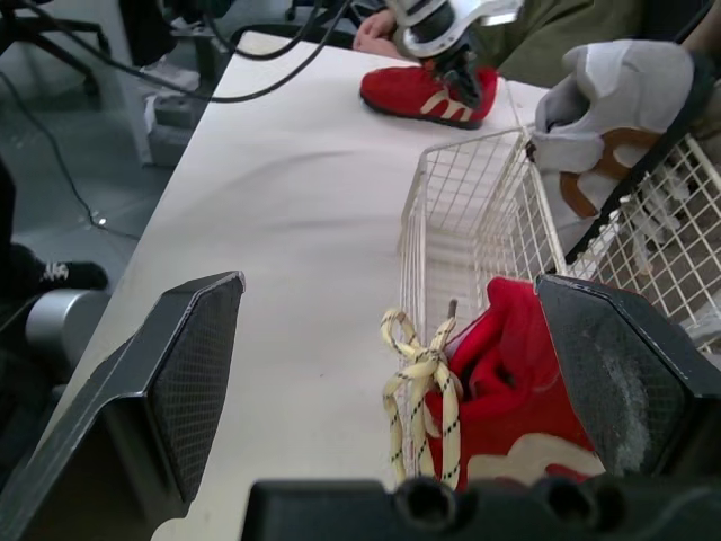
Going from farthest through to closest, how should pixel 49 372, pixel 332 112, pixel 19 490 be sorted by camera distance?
pixel 332 112 > pixel 49 372 > pixel 19 490

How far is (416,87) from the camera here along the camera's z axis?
50.9 cm

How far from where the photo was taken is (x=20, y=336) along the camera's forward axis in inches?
13.98

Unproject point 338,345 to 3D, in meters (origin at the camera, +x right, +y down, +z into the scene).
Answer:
(-0.016, 0.052, 0.313)

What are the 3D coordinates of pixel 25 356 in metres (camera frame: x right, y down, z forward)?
(-0.273, 0.069, 0.354)

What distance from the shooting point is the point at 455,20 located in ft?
1.26

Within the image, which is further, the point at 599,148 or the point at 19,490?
the point at 599,148

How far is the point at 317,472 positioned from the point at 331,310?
116 millimetres

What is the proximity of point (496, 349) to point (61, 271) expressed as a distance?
97.9 centimetres

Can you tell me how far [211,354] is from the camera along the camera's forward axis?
0.08 meters

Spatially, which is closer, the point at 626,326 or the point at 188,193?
the point at 626,326

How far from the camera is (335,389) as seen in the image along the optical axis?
0.29 metres

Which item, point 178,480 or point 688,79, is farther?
point 688,79

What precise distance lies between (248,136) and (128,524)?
44.5 cm

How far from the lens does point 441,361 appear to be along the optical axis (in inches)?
6.39

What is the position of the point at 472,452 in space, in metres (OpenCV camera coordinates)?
(0.039, 0.064, 0.155)

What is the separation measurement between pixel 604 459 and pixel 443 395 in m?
0.08

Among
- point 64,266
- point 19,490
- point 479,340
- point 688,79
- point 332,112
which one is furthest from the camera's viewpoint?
point 64,266

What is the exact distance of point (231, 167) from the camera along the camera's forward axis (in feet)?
1.39

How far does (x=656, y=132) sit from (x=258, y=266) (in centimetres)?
28.0

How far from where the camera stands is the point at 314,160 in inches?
17.60

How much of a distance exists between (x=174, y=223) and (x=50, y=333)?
131 millimetres

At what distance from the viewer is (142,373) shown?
0.199ft
